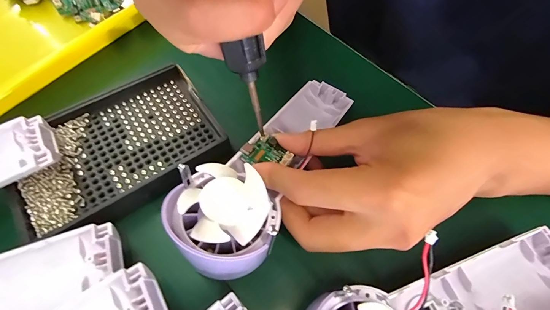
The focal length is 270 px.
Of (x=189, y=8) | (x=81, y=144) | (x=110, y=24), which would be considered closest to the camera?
(x=189, y=8)

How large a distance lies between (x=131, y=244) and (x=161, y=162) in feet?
0.19

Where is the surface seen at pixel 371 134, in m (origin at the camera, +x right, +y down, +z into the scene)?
(0.057, -0.012, 0.162)

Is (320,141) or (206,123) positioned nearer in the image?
(320,141)

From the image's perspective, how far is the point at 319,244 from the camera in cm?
15.6

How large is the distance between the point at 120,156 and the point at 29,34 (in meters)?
0.34

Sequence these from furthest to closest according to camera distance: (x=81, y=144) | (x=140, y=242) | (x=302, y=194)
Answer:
(x=81, y=144)
(x=140, y=242)
(x=302, y=194)

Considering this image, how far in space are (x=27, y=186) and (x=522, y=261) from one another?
1.050ft

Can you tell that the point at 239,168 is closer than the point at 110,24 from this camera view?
Yes

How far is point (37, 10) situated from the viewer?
0.29 m

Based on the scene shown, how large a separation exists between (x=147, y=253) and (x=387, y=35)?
0.928 feet

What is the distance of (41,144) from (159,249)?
99 millimetres

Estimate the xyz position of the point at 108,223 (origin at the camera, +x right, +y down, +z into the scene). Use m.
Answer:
(-0.101, 0.041, 0.166)

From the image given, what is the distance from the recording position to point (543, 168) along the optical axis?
0.17 metres

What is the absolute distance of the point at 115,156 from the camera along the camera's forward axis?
0.652ft

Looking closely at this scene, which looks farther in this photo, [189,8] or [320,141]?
[320,141]

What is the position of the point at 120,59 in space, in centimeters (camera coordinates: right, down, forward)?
(-15.4, -9.5, 27.4)

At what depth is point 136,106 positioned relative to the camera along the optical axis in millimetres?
221

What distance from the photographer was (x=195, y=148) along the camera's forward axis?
205 millimetres

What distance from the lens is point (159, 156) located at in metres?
0.20

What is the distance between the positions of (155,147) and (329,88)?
0.15m

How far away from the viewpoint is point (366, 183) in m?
0.13

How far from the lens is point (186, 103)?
22.4cm
